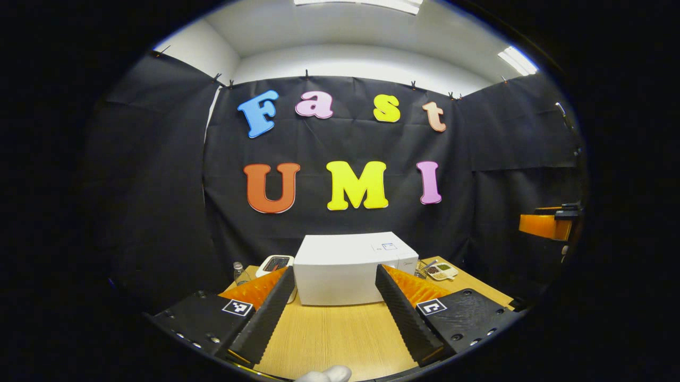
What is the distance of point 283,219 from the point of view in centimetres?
84.6

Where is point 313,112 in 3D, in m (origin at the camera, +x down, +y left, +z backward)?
(-0.525, 0.134, -0.867)

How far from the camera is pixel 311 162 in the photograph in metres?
0.878

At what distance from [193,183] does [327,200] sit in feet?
2.472

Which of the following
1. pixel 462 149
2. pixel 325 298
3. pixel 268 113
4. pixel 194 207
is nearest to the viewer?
pixel 325 298

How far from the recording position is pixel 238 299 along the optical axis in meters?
0.075

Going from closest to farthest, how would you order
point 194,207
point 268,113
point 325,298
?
point 325,298
point 194,207
point 268,113

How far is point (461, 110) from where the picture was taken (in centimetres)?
89.2

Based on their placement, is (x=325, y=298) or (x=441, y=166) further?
(x=441, y=166)

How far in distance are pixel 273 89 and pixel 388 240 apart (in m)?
1.129

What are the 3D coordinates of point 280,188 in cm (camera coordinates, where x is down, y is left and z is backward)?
(-3.0, 29.3, -84.8)

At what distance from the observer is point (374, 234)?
0.697 m

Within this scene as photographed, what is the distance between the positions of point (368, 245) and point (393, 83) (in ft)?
3.940

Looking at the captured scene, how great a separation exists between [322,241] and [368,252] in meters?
0.200

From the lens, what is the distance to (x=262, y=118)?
0.819 meters

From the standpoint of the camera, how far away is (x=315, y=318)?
1.356 ft

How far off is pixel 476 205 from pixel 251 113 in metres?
1.591

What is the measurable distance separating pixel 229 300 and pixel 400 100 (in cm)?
127.6

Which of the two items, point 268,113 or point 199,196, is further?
point 268,113

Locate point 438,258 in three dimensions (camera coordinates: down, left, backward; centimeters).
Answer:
(41.5, -56.9, -76.7)

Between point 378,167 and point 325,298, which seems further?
point 378,167

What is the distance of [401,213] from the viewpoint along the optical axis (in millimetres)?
923

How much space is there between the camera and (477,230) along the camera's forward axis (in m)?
0.825
